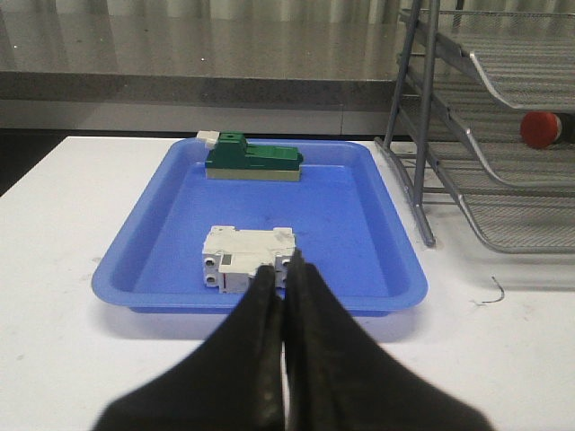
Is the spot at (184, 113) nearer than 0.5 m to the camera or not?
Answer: no
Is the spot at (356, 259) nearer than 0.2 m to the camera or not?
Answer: no
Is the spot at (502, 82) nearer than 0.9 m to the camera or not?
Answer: yes
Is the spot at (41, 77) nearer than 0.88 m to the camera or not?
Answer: yes
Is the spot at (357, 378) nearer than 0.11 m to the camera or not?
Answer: yes
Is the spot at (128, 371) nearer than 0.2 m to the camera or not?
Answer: no
